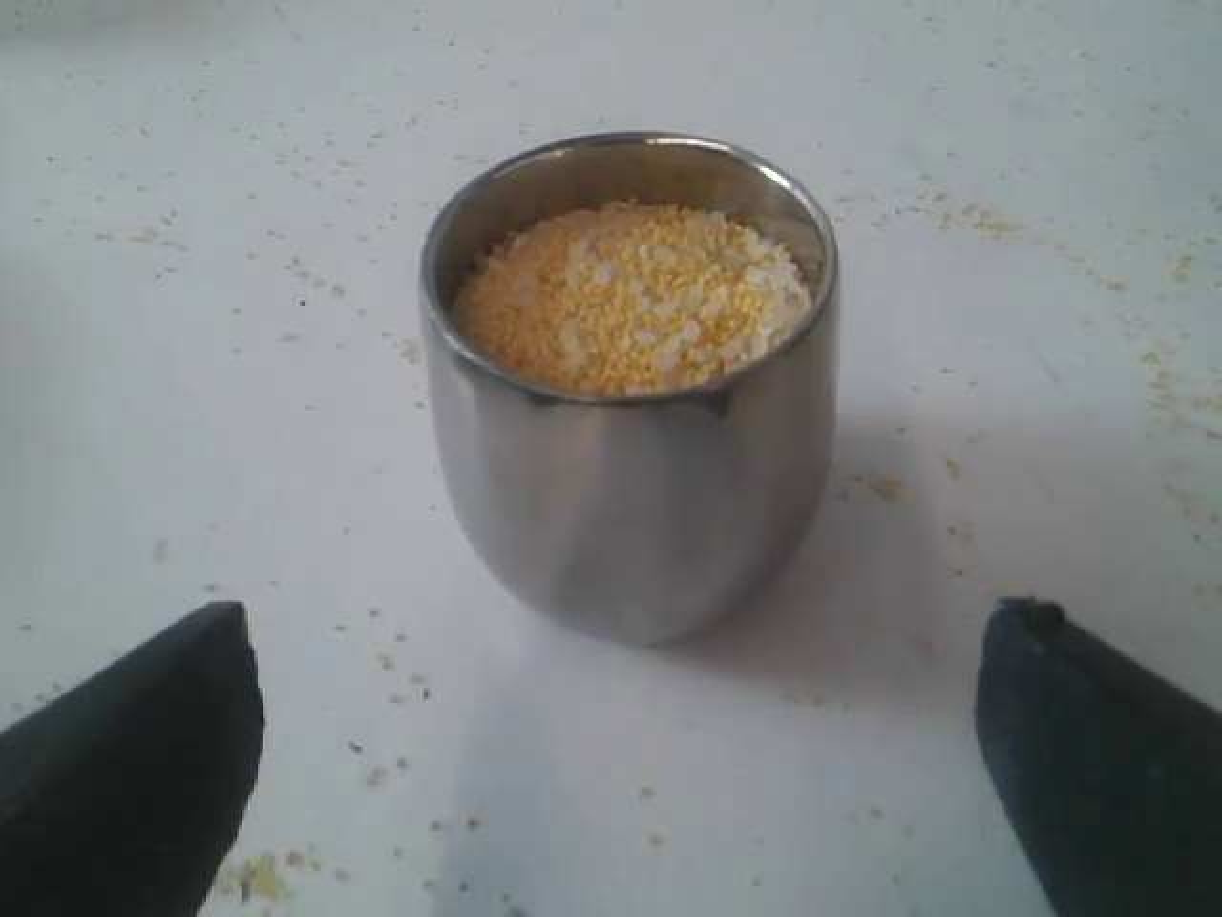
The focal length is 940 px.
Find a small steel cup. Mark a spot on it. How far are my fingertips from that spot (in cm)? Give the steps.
Where the fingertips would meet: pixel (621, 667), depth ≈ 12.0 cm
Small steel cup: pixel (634, 516), depth ≈ 14.4 cm
Ahead = object depth − fingertip depth = 14.4 − 12.0 = 2.4 cm
Right of the fingertips ≈ 0.2 cm
Down from the fingertips ≈ -1.6 cm
Straight-line distance = √(ahead² + right² + down²) = √(2.4² + 0.2² + (-1.6)²) = 2.9 cm
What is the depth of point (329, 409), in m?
0.236
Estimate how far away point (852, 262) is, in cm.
26.4
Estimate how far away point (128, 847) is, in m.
0.090
